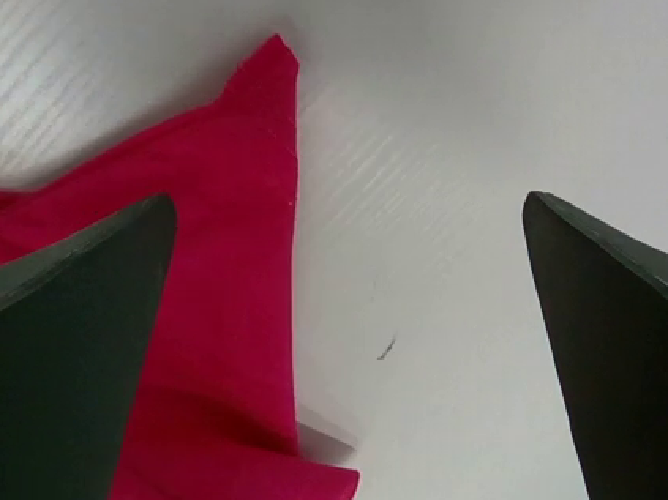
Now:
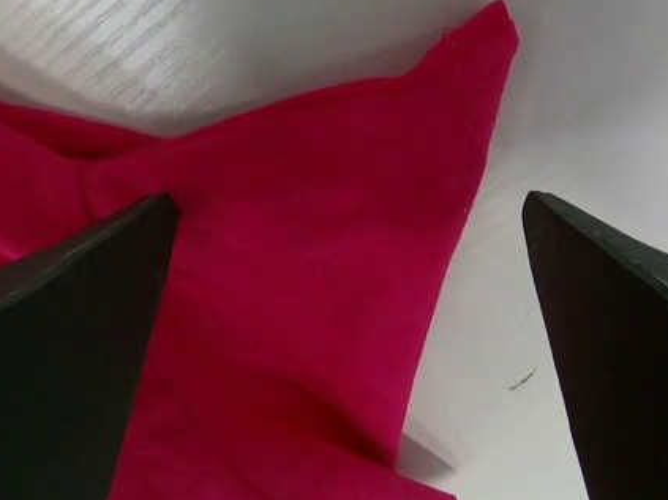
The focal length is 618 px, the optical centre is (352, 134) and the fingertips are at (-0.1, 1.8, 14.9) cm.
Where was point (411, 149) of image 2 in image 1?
[231, 162]
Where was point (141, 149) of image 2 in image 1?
[10, 205]
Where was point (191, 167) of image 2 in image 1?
[54, 209]
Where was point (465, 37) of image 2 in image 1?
[254, 65]
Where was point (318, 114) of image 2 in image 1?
[151, 146]
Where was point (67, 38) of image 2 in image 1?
out of view
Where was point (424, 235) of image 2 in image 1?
[263, 233]
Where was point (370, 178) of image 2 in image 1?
[203, 191]
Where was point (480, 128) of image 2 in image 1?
[285, 136]
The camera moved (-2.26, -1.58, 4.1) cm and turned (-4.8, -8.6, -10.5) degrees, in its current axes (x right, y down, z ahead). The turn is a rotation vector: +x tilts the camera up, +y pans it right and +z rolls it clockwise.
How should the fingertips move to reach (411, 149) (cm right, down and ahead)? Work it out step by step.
Same point in image 1: (231, 162)
Lens distortion: small
Without the rotation = (231, 162) rotated by (4.8, 8.6, 10.5) degrees = (326, 97)
Disparity in x = 326 - 411 = -85 px
Pixels from centre = 326 - 352 = -26 px
Depth = (focal length * move right - pixels from centre * move ahead) / disparity = (618 * (-2.26) - (-26) * 4.1) / (-85) = (-1396.68 - (-106.6)) / (-85) = -1290.08 / (-85) = 15.2 cm
Right of the camera = (x - centre x) * depth / focal length = (411 - 352) * 15.2 / 618 = 1.5 cm
Down from the camera = (y - centre y) * depth / focal length = (149 - 134) * 15.2 / 618 = 0.4 cm
Offset = (right, down, depth) - fingertips = (1.5, 0.4, 15.2) - (-0.1, 1.8, 14.9) = (1.6, -1.4, 0.3) cm
If I closed now, would that point be between the fingertips? maybe
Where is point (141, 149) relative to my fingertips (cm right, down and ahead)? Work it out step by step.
Same point in image 1: (10, 205)
Lens distortion: small
Without the rotation = (10, 205) rotated by (4.8, 8.6, 10.5) degrees = (121, 99)
Disparity in y = 99 - 149 = -50 px
Pixels from centre = 99 - 134 = -35 px
Depth = (focal length * move down - pixels from centre * move ahead) / disparity = (618 * (-1.58) - (-35) * 4.1) / (-50) = (-976.44 - (-143.5)) / (-50) = -832.94 / (-50) = 16.7 cm
Right of the camera = (x - centre x) * depth / focal length = (141 - 352) * 16.7 / 618 = -5.7 cm
Down from the camera = (y - centre y) * depth / focal length = (149 - 134) * 16.7 / 618 = 0.4 cm
Offset = (right, down, depth) - fingertips = (-5.7, 0.4, 16.7) - (-0.1, 1.8, 14.9) = (-5.6, -1.4, 1.8) cm
If I closed now, would that point be between the fingertips? no
